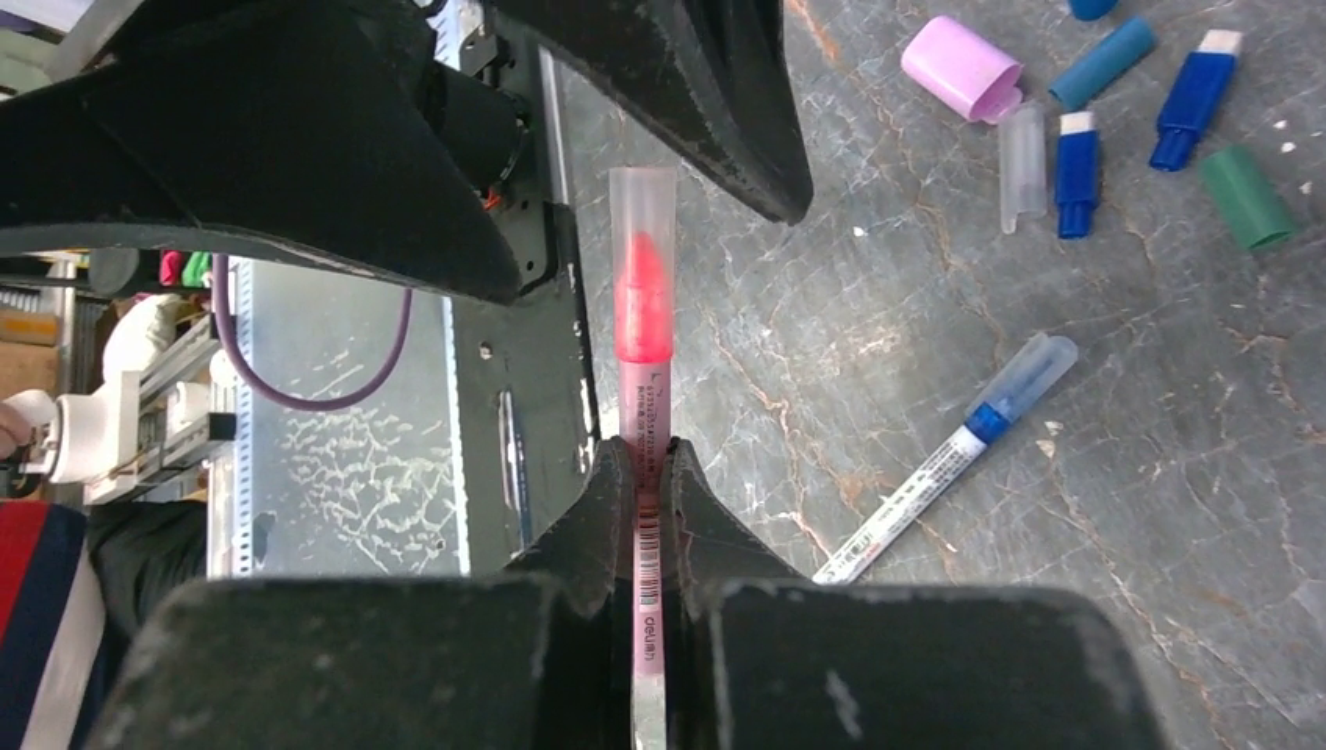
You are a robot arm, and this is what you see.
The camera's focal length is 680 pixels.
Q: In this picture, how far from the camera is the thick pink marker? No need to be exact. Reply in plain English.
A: The depth of the thick pink marker is 0.13 m.
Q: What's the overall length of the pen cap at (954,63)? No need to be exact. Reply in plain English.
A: The longest visible dimension of the pen cap at (954,63) is 0.04 m.
